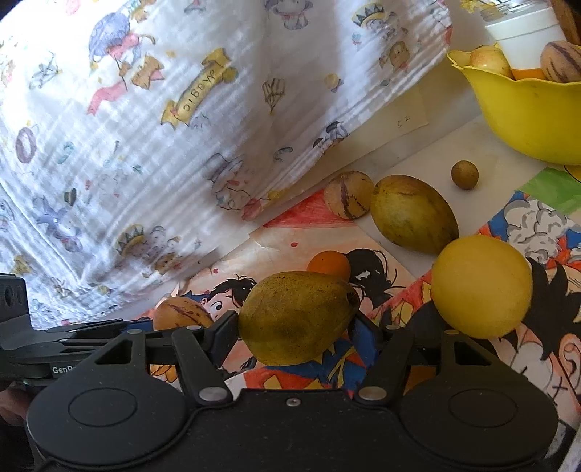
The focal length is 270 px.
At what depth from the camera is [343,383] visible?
0.15 metres

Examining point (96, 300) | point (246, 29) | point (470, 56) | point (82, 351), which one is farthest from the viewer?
point (96, 300)

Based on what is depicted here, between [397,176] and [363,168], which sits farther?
[363,168]

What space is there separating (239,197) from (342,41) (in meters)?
0.18

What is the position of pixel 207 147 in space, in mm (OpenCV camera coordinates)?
(-69, -83, 198)

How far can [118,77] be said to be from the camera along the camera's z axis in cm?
14.3

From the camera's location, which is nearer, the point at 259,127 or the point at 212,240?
the point at 259,127

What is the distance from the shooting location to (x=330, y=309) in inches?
4.79

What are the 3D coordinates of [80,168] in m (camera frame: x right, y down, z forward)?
(-0.181, -0.070, 0.170)

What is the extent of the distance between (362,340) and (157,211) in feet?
0.64

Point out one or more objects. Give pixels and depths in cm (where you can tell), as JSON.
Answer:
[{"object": "yellow bowl", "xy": [530, 113]}, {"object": "round yellow fruit", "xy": [481, 285], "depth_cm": 10.5}, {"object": "small brown ball-shaped fruit", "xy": [465, 174], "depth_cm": 19.8}, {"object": "small orange fruit", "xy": [329, 265], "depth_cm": 19.9}, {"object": "larger green-yellow fruit", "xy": [414, 214], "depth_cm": 16.7}, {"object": "green-yellow pear-shaped fruit", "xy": [298, 318], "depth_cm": 12.0}]

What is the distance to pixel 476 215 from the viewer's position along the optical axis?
18.3 centimetres

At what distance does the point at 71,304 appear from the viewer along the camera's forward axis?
0.797 ft

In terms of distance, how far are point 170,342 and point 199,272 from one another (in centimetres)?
23.2

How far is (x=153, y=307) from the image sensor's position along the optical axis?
31.2 cm

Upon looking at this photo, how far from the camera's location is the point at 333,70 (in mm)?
205

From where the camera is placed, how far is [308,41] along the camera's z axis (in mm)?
189

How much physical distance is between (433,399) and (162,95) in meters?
0.23
